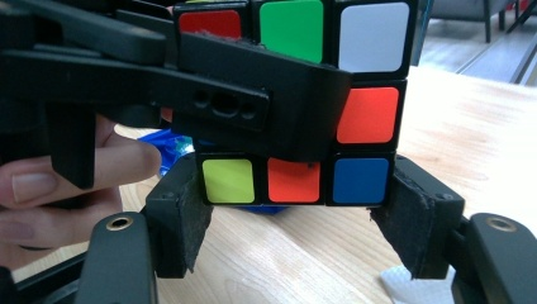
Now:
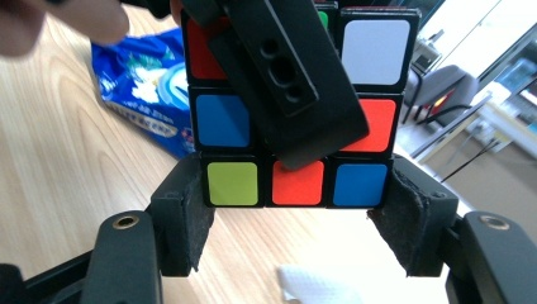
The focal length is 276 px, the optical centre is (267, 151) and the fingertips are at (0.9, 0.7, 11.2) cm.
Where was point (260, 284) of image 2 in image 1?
[363, 301]
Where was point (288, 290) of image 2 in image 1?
[397, 298]
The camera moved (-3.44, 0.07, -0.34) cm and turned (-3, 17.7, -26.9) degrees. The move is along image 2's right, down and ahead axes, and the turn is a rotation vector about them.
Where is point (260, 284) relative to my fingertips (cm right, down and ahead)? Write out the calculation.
Match in image 1: (363, 301)
Lens distortion: small
Without the rotation = (363, 301) rotated by (3, -17.7, 26.9) degrees = (206, 287)
Disparity in x = 206 − 260 = -54 px
Pixels from centre = 206 − 267 = -61 px
Depth = (focal length × move right − pixels from centre × move ahead) / disparity = (276 × (-3.44) − (-61) × (-0.34)) / (-54) = (-949.44 − 20.74) / (-54) = -970.18 / (-54) = 18.0 cm
Right of the camera = (x − centre x) × depth / focal length = (260 − 267) × 18.0 / 276 = -0.5 cm
Down from the camera = (y − centre y) × depth / focal length = (284 − 151) × 18.0 / 276 = 8.7 cm
Offset = (right, down, depth) − fingertips = (-0.5, 8.7, 18.0) − (0.9, 0.7, 11.2) = (-1.4, 8.0, 6.8) cm
Between the fingers? no
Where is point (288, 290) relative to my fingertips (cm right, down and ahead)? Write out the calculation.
Match in image 1: (397, 298)
Lens distortion: small
Without the rotation = (397, 298) rotated by (3, -17.7, 26.9) degrees = (236, 294)
Disparity in x = 236 − 288 = -52 px
Pixels from centre = 236 − 267 = -31 px
Depth = (focal length × move right − pixels from centre × move ahead) / disparity = (276 × (-3.44) − (-31) × (-0.34)) / (-52) = (-949.44 − 10.54) / (-52) = -959.98 / (-52) = 18.5 cm
Right of the camera = (x − centre x) × depth / focal length = (288 − 267) × 18.5 / 276 = 1.4 cm
Down from the camera = (y − centre y) × depth / focal length = (290 − 151) × 18.5 / 276 = 9.3 cm
Offset = (right, down, depth) − fingertips = (1.4, 9.3, 18.5) − (0.9, 0.7, 11.2) = (0.5, 8.6, 7.3) cm
Between the fingers? no
